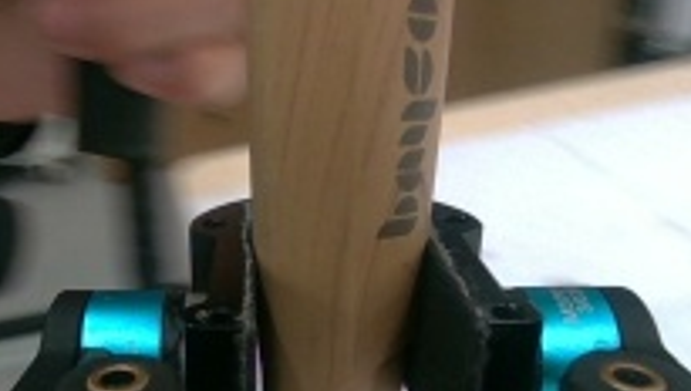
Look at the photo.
* **closest to lens, the point at (149, 382) or the point at (267, 237):** point at (149, 382)
* **camera-to-point at (281, 11) distance (cm):** 8.0
* **Distance (the point at (267, 237), the point at (274, 210)) (cm):** 0.4
* **estimated 3D distance, the point at (375, 335) to the point at (149, 382) (cm):** 3.6
* **distance from camera to the point at (382, 187) (cm):** 8.7
* **the point at (170, 335) range from camera (cm):** 7.8
* **the point at (170, 335) → the point at (281, 11) length (cm):** 3.7
* **the point at (375, 335) z-depth (cm):** 9.4
